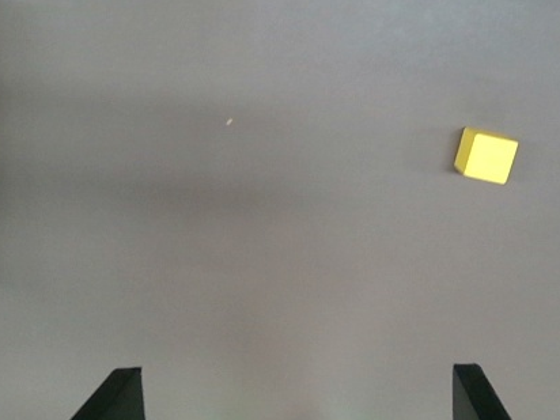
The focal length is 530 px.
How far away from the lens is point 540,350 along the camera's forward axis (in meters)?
0.68

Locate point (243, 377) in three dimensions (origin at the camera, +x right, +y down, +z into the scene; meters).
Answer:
(-0.047, 0.225, 0.729)

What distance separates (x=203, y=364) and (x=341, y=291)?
21.5cm

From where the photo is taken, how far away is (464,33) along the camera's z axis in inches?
22.20

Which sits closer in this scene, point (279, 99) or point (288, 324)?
point (279, 99)

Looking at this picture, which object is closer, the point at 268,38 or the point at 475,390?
the point at 475,390

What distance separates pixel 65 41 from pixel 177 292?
0.33 meters

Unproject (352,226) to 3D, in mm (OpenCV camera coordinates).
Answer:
(91, 20, 648)

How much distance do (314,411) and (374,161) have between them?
362 millimetres

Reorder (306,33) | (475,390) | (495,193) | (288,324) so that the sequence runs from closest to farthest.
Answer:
1. (475,390)
2. (306,33)
3. (495,193)
4. (288,324)

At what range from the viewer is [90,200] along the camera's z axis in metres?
0.67

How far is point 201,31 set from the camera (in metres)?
0.59

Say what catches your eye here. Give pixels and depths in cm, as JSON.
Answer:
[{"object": "yellow block", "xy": [487, 156], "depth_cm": 56.0}]

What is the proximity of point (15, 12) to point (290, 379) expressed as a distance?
1.831 feet

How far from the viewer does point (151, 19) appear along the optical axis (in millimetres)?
591

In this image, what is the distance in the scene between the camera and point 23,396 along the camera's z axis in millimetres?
767

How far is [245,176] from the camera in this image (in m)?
0.64

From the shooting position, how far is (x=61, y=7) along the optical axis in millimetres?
596
